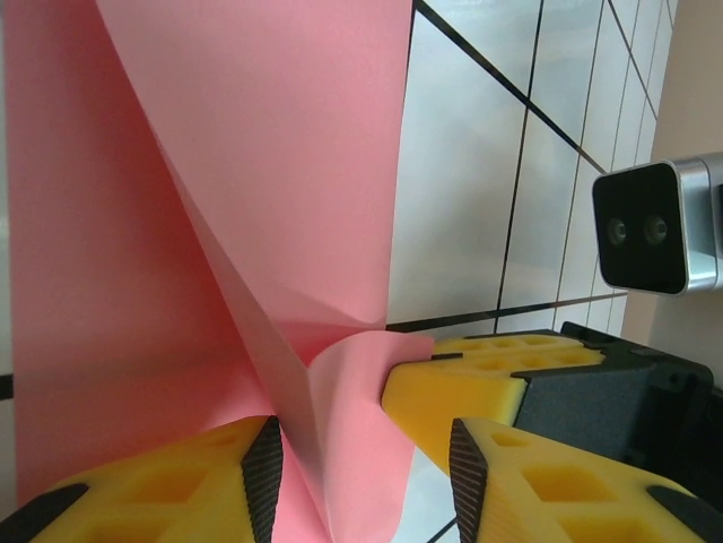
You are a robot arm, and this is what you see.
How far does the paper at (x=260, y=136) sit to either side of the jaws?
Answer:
Left 2.3 centimeters
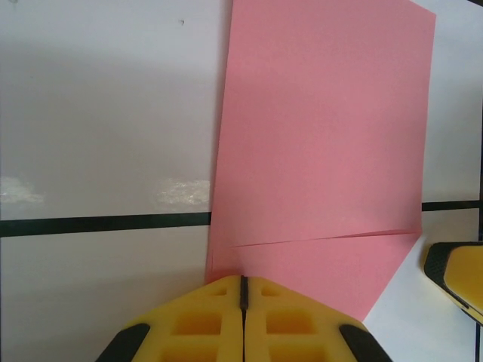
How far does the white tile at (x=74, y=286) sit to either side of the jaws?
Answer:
Left 4.4 centimeters
